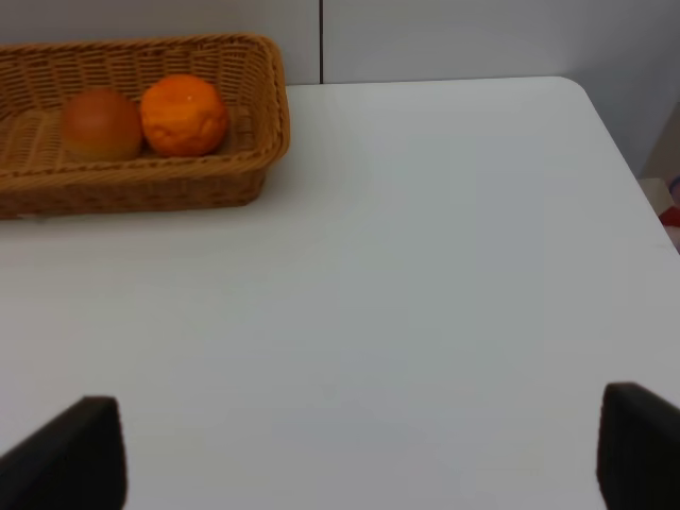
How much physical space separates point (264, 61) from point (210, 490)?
1.205 ft

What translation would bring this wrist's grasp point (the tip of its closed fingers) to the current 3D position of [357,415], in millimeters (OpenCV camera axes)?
(7, 68, 285)

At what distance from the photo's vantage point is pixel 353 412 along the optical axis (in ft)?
1.331

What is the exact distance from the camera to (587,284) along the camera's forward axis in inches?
18.72

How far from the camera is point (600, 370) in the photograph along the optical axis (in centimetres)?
42.6

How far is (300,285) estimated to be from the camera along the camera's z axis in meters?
0.475

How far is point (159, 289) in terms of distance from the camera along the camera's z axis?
0.474 m

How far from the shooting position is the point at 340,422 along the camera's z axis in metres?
0.401

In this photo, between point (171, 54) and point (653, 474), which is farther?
point (171, 54)

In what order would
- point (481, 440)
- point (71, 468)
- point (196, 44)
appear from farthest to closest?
point (196, 44), point (481, 440), point (71, 468)

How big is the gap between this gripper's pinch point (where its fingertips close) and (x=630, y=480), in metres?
0.046

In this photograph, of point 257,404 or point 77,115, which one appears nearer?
point 257,404

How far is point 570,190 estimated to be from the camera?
0.542 m

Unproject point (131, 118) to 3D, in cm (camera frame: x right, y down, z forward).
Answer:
(-17.1, -11.6, 52.8)

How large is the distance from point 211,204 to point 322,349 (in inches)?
6.55

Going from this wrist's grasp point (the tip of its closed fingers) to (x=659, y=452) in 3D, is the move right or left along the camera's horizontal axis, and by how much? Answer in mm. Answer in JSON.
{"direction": "right", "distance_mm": 44}

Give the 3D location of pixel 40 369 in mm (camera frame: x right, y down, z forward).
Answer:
(-198, 73, 429)

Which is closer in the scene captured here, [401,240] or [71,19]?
[401,240]

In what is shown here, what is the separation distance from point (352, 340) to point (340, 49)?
0.317 m

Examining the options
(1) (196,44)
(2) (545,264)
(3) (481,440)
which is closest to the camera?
(3) (481,440)

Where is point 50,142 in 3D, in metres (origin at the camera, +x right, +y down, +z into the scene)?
(-0.257, -0.104, 0.575)

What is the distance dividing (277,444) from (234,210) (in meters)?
0.212

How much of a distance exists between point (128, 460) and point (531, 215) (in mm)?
351

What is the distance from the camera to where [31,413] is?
0.408 m

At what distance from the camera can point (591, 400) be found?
0.412 m

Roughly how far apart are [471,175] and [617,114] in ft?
0.817

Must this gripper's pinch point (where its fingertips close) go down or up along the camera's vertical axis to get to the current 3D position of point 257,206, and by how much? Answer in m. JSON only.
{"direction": "up", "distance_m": 0.075}
